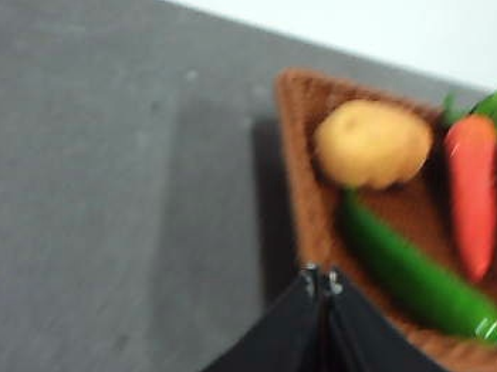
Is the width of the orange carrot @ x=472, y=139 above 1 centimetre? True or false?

true

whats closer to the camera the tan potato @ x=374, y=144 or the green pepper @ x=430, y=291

the green pepper

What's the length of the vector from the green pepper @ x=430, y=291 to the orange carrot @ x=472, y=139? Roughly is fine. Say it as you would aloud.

eighteen centimetres

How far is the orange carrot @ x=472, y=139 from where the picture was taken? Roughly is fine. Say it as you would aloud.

forty-nine centimetres

